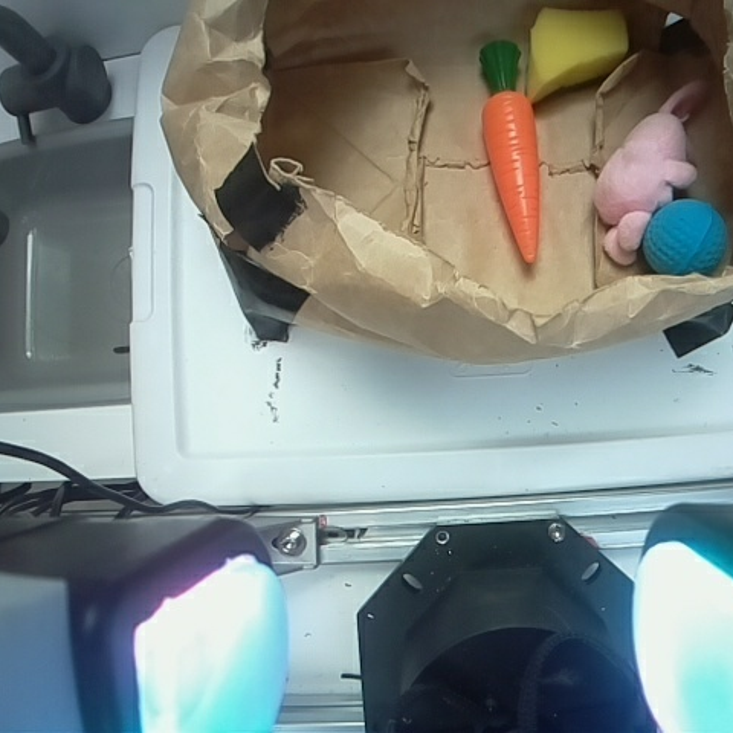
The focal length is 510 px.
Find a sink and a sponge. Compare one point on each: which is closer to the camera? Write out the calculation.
Sink: pixel (51, 292), depth ≈ 29.1 cm
Sponge: pixel (573, 46), depth ≈ 26.2 cm
Depths: 26.2 < 29.1
Closer: sponge
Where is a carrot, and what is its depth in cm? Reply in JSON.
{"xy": [512, 150], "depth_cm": 26.7}
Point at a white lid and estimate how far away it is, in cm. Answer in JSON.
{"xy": [509, 414], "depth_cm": 27.7}
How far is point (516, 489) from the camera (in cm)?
27.4
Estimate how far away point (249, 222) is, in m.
0.172
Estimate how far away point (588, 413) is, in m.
0.276
